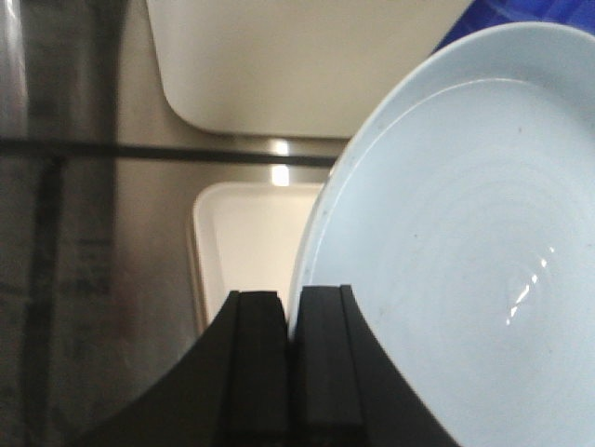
> Taking depth into account, what's the distance between the point at 67,426 and the point at 512,59 in centimeters? No need to be exact. Number only.
28
> Of the point at 178,332 and the point at 572,60, which is a longer way from the camera?
point at 178,332
> distance camera the point at 193,273
In centimeters, please. No need to be exact. Number only.
34
> Who is nearer to the camera, the point at 67,426 or the point at 534,288?
point at 534,288
